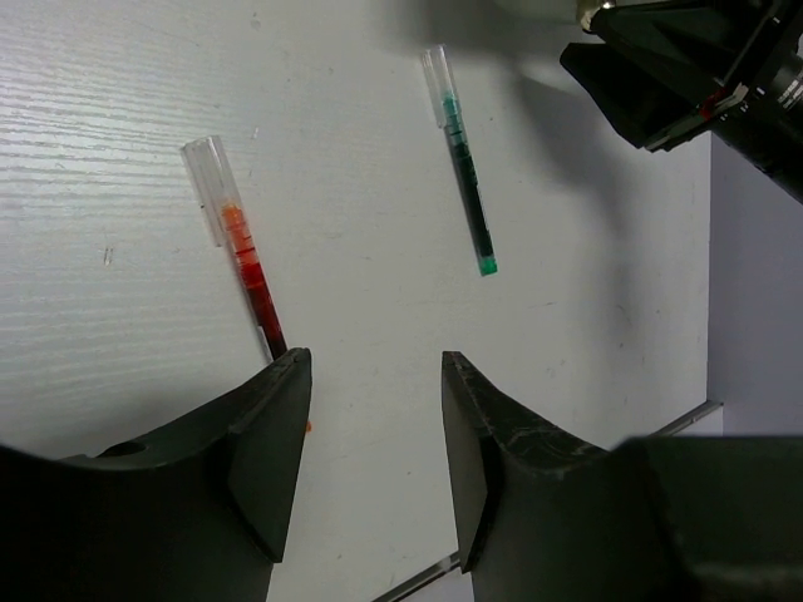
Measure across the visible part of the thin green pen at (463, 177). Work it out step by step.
Real size ≈ 14.1 cm
Edge pixels: (432, 48), (486, 273)
Size in pixels = √((486 - 432)² + (273 - 48)²) = 231 px
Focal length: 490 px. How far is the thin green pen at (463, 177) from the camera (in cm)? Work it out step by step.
Depth = focal length × real size / size in pixels = 490 × 14.1 / 231 = 29.9 cm
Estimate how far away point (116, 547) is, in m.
0.053
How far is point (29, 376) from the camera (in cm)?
17.3
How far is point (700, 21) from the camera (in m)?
0.262
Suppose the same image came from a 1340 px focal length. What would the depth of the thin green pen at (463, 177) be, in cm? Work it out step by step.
Depth = focal length × real size / size in pixels = 1340 × 14.1 / 231 = 81.8 cm
